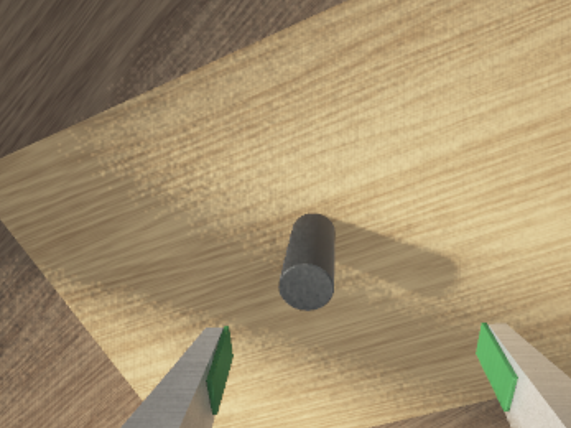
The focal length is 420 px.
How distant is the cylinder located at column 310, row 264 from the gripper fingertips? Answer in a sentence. The distance separating the cylinder located at column 310, row 264 from the fingertips is 95 mm.
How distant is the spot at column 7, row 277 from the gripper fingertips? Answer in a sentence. The distance separating the spot at column 7, row 277 from the fingertips is 340 mm.
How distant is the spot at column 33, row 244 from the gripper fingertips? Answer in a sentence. The distance separating the spot at column 33, row 244 from the fingertips is 302 mm.
